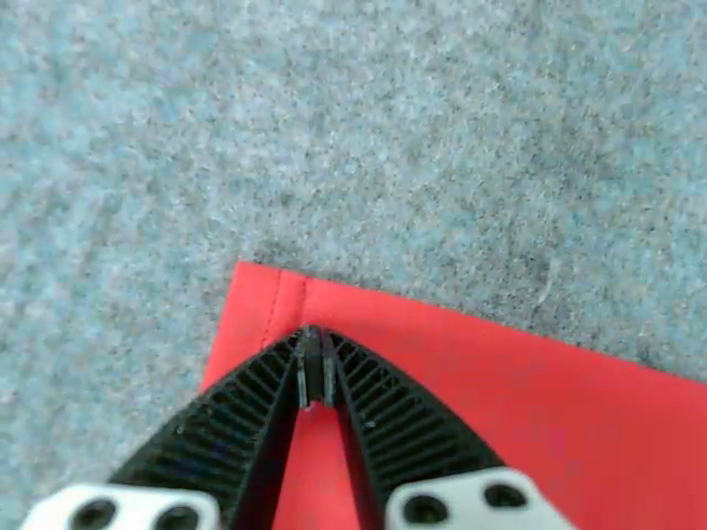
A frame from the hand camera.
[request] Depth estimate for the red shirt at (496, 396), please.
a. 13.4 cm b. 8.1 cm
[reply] a
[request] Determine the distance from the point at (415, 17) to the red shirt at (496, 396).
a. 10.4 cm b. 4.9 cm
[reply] a
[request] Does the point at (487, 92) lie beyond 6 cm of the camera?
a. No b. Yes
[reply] b
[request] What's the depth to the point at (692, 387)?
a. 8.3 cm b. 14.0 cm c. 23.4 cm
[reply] b
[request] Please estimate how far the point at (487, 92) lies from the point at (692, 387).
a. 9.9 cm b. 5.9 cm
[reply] a
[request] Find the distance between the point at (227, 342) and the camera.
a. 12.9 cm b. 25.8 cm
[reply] a
